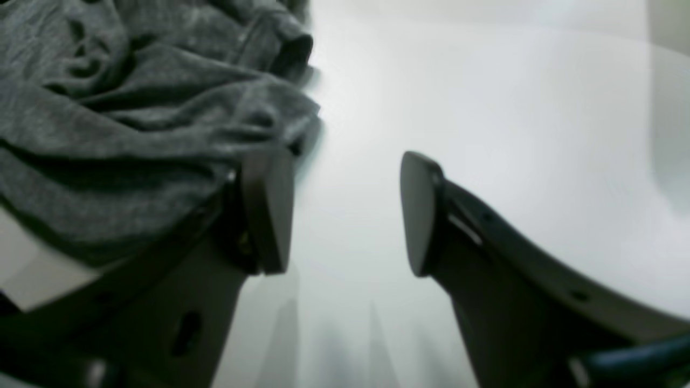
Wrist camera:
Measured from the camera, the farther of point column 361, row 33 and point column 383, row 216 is point column 361, row 33.
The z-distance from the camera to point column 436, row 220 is 8 cm.
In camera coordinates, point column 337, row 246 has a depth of 18 cm.
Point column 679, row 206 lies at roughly 20 cm from the camera.
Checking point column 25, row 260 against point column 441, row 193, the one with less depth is point column 441, row 193.
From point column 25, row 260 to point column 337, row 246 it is 18 cm.
